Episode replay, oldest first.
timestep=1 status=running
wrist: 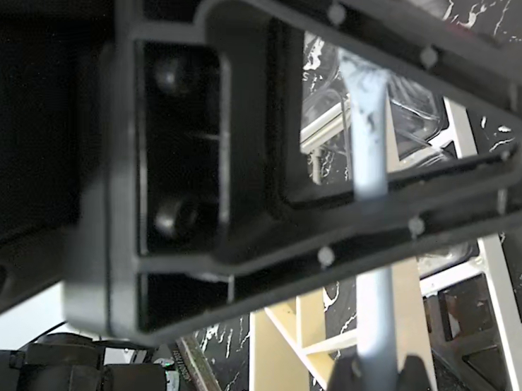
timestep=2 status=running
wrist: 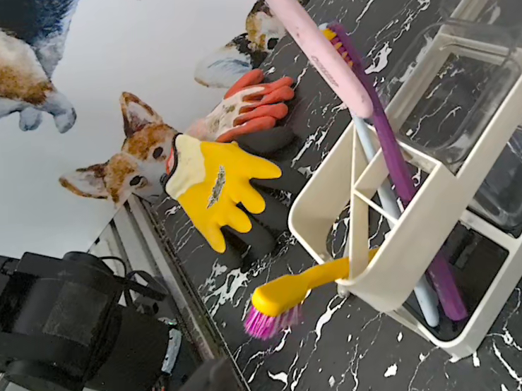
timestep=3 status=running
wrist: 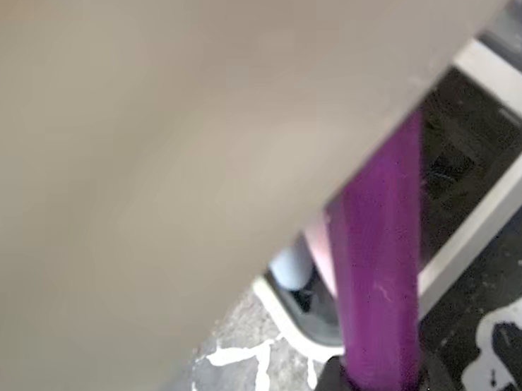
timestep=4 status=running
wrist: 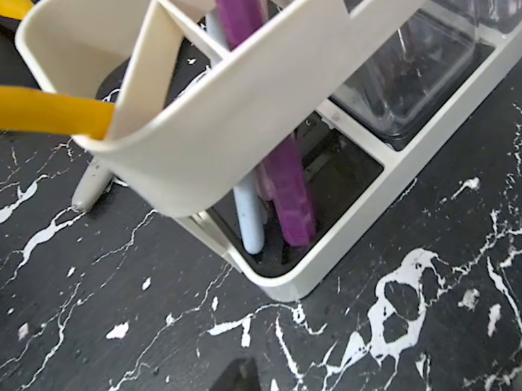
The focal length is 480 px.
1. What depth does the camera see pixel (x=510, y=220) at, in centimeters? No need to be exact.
approximately 18 cm
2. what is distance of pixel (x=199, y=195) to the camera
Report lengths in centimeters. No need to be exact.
approximately 14 cm
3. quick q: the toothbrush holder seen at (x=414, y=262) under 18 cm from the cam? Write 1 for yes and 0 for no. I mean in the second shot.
0
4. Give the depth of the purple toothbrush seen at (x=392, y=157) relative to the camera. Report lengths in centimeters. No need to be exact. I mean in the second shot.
approximately 23 cm
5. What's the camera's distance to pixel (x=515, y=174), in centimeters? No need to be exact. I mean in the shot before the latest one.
approximately 10 cm
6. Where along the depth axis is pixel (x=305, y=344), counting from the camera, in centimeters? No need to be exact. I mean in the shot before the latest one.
approximately 13 cm
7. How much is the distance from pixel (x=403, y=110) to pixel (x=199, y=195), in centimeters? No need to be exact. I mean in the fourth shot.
approximately 11 cm
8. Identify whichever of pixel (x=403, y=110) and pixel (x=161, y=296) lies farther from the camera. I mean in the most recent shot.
pixel (x=161, y=296)
